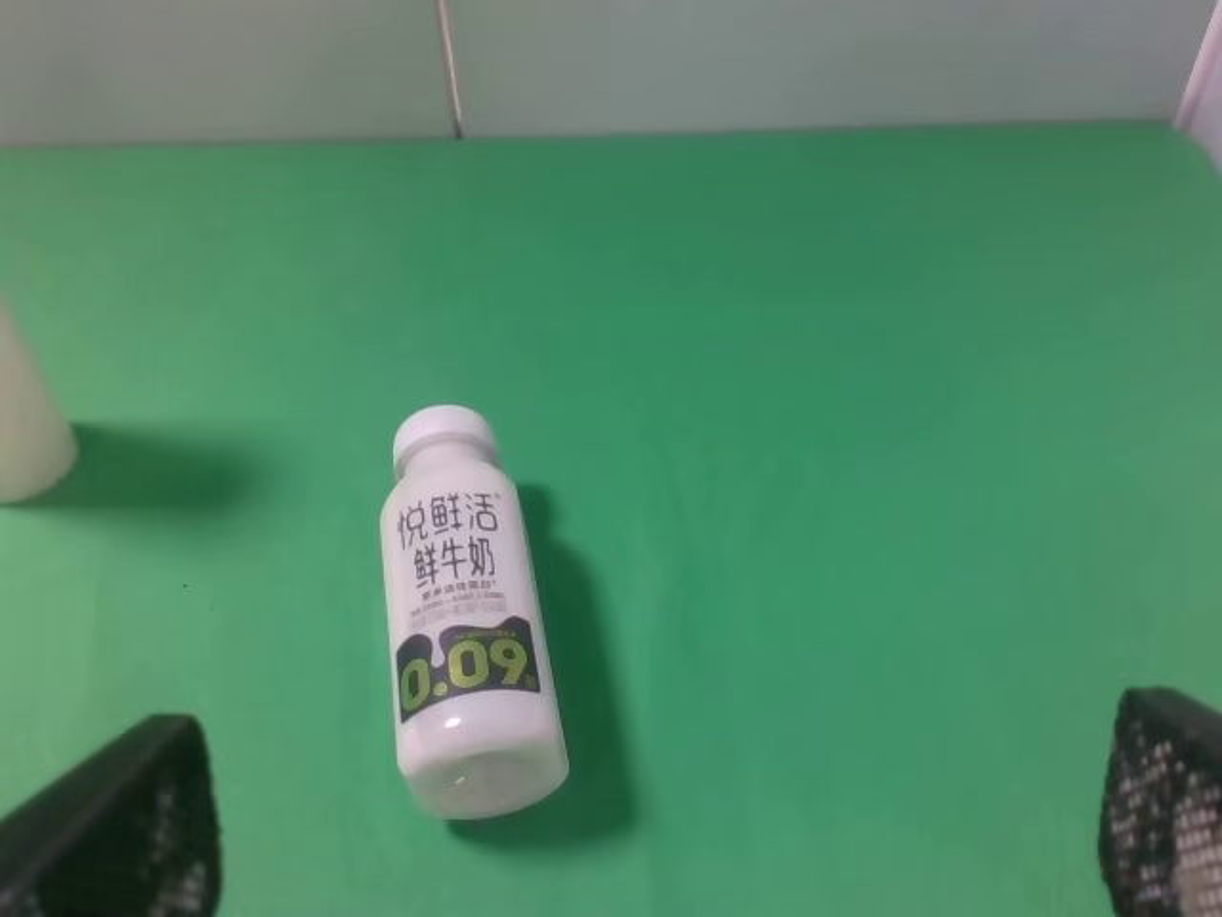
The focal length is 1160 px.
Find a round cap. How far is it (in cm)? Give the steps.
Location: (447, 421)
Endpoints: (394, 444), (489, 426)
Size in the image = √((489 - 394)² + (444 - 426)²) = 97 px
Actual size ≈ 3.7 cm
Distance from the camera = focal length × actual size / size in the image = 1160 × 3.7 / 97 = 44.2 cm
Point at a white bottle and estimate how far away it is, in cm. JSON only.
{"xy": [478, 717], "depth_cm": 34.7}
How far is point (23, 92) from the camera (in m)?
0.66
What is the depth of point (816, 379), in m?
0.54
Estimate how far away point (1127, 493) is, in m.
0.49
